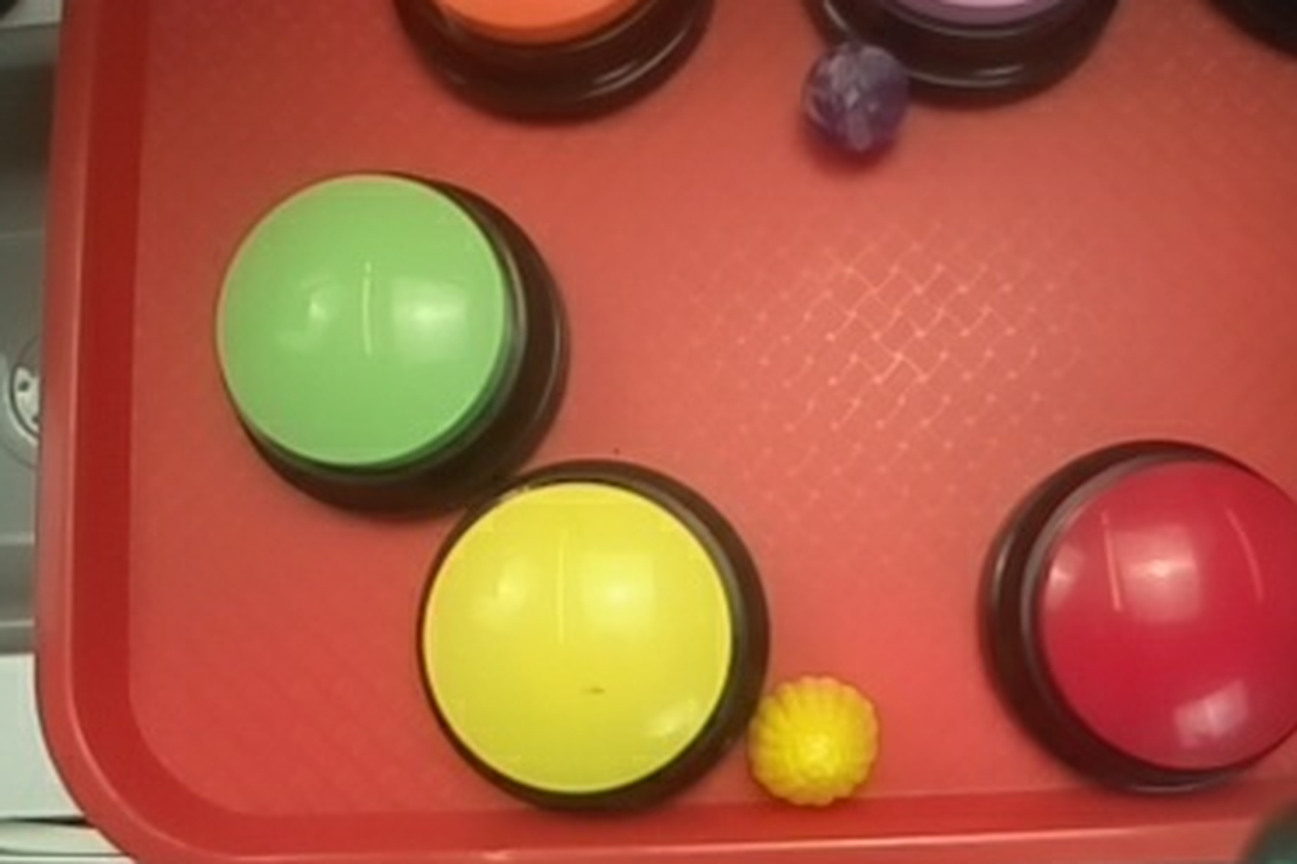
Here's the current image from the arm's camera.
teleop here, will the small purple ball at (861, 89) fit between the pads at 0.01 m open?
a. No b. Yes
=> a
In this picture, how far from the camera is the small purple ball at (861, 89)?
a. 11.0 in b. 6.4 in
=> a
